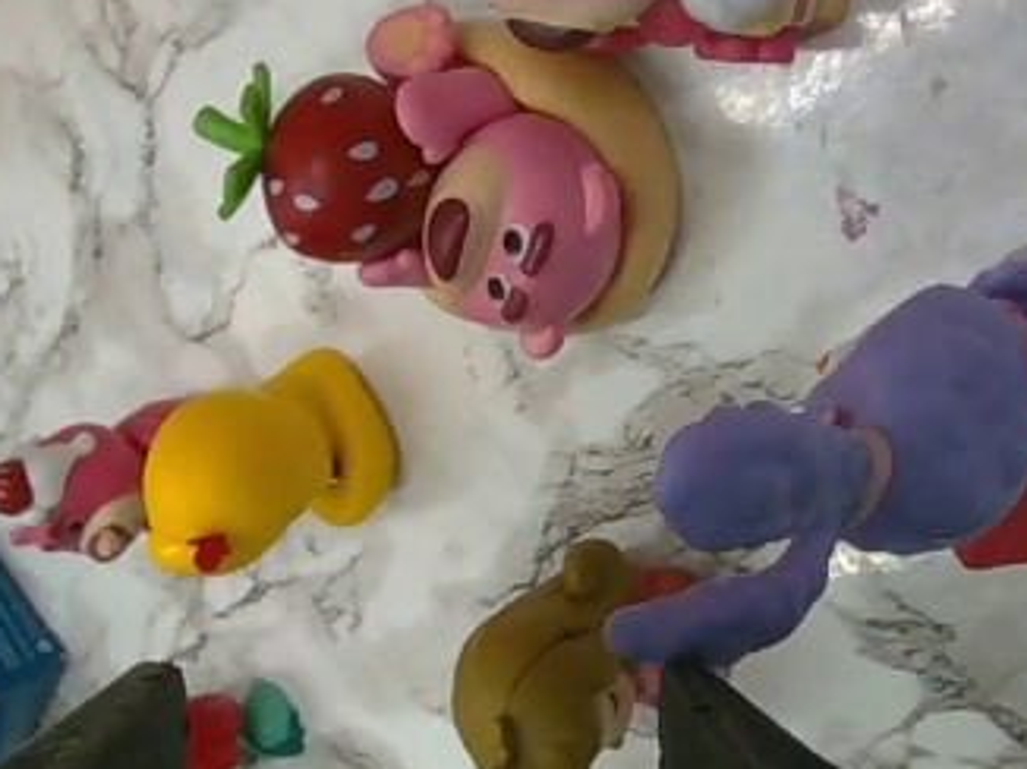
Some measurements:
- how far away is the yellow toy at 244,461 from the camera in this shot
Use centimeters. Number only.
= 25.6
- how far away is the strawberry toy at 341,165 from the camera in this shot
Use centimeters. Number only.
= 19.5
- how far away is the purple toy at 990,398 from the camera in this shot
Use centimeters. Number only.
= 14.6
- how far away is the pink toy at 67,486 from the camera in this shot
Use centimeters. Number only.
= 29.2
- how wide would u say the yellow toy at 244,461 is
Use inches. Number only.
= 1.2
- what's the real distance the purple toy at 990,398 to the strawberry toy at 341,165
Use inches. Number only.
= 4.1
